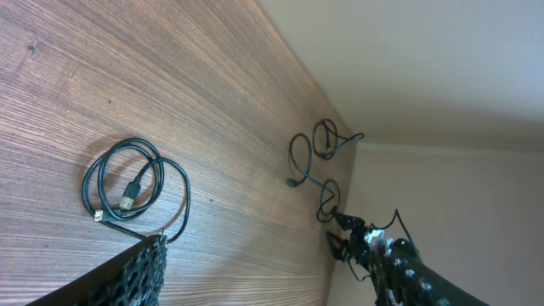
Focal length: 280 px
With respect to the gripper tips, the lateral displacement of the plug at x=133, y=188 is 16.9 centimeters to the left.
In the gripper's forward direction, the gap from the tips to the plug at x=133, y=188 measures 20.9 centimeters.
